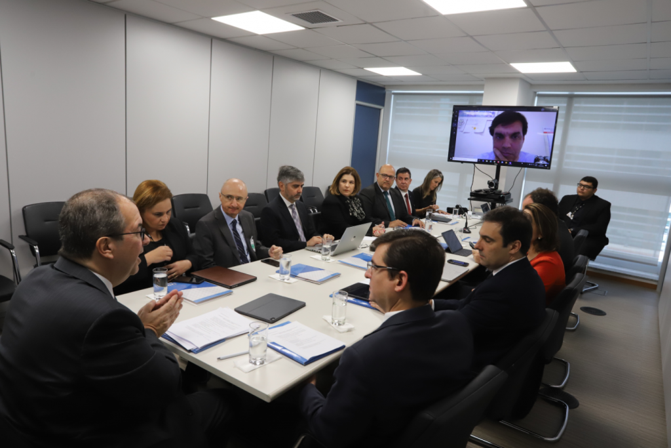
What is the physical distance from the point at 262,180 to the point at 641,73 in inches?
203

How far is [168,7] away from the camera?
378 centimetres

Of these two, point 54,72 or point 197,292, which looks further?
point 54,72

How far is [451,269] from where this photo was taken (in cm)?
311

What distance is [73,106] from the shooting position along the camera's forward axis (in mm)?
3779

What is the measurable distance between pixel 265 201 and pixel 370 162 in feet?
10.2

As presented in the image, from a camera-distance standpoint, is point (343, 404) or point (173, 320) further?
point (173, 320)

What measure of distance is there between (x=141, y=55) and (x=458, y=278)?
12.5ft

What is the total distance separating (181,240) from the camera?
9.20 ft

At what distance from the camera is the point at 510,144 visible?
590 centimetres

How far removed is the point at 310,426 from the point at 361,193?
3949 millimetres

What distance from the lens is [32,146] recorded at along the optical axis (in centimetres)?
355

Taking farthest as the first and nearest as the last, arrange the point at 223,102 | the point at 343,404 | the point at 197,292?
the point at 223,102 → the point at 197,292 → the point at 343,404

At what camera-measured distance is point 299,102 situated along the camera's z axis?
6199 millimetres

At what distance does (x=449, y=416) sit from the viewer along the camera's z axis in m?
1.10

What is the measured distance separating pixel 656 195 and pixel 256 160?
5.90 m

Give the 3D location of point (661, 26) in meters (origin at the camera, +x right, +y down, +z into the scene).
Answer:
(2.67, -1.62, 3.35)

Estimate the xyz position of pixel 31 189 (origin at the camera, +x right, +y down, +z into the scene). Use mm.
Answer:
(-2682, -307, 3602)

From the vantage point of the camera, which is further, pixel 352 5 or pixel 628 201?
pixel 628 201

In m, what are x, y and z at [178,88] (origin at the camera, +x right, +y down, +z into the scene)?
(-1.77, -1.52, 4.60)

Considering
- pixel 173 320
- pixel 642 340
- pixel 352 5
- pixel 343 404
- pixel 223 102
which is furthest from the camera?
pixel 223 102

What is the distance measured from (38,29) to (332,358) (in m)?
3.78

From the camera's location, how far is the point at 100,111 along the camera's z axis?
397 cm
